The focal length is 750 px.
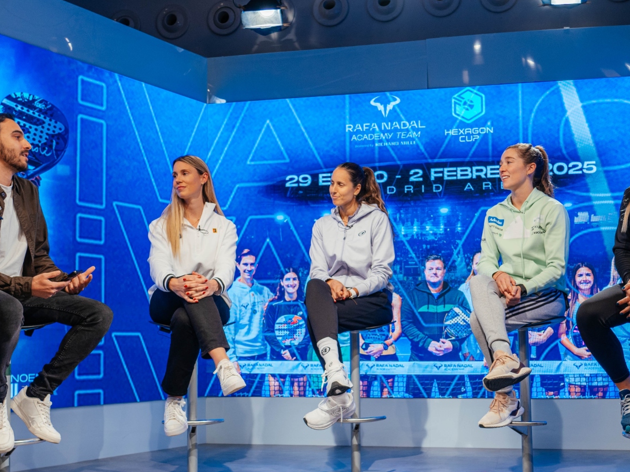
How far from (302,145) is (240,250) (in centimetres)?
88

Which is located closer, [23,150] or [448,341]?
[23,150]

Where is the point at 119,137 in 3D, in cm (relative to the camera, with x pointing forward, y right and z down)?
(515, -126, -64)

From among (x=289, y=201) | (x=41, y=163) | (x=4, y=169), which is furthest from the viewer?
(x=289, y=201)

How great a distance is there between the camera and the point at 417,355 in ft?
16.5

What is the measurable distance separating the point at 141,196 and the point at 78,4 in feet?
9.57

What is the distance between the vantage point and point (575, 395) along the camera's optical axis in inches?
185

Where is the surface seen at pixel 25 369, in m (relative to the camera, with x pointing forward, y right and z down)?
(4.40, -1.60, 0.75)

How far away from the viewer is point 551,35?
5062 mm

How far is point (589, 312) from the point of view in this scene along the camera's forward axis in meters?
2.95

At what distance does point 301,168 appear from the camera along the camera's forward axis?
5.47 metres

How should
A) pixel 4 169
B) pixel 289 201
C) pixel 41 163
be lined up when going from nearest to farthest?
1. pixel 4 169
2. pixel 41 163
3. pixel 289 201

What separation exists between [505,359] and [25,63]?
326 cm

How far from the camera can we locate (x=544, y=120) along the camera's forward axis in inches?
197

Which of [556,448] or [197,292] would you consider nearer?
[197,292]

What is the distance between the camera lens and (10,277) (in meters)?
3.15

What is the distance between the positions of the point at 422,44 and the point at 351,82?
57 cm

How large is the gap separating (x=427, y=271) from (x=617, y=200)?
4.40ft

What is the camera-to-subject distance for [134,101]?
5276 mm

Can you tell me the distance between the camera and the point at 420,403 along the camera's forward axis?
501 cm

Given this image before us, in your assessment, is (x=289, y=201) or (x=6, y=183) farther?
(x=289, y=201)

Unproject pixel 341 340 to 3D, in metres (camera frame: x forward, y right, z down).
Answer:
(5.20, 0.19, 0.73)

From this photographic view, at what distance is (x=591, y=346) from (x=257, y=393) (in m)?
2.91
